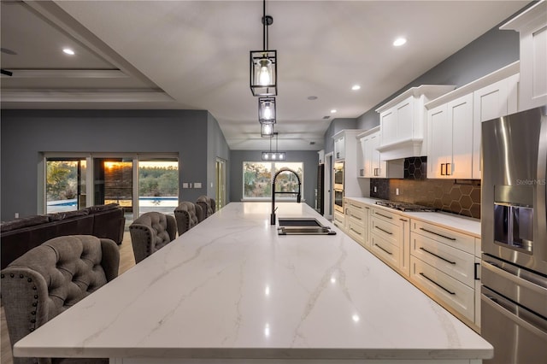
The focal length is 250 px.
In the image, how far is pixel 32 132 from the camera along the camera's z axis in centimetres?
568

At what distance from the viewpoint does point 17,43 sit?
3354 mm

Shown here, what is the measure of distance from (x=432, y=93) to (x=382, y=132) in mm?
1088

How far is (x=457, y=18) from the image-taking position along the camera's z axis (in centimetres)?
241

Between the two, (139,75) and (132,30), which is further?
(139,75)

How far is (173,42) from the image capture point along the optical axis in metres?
2.99

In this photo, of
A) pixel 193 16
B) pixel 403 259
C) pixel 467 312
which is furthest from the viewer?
pixel 403 259

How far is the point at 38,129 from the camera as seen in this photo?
568cm

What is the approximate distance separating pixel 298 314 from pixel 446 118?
2842 millimetres

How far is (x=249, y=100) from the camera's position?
513 centimetres

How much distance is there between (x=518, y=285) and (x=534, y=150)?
2.64 feet

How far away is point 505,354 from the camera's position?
5.23 ft

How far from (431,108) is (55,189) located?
7.56 metres

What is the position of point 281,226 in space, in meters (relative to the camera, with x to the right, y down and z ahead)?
(0.06, 0.36, 2.02)

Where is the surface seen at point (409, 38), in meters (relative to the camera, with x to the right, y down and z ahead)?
(1.49, -1.57, 2.78)

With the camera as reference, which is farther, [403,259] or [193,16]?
[403,259]

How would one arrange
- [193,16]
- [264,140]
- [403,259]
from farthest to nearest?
1. [264,140]
2. [403,259]
3. [193,16]

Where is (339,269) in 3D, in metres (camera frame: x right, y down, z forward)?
(0.29, 0.38, 1.11)

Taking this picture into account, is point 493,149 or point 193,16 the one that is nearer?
point 493,149

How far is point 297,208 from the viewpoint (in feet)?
10.6

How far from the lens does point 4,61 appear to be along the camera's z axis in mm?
3873

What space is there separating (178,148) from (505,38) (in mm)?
5427

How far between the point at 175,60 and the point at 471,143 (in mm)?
3561
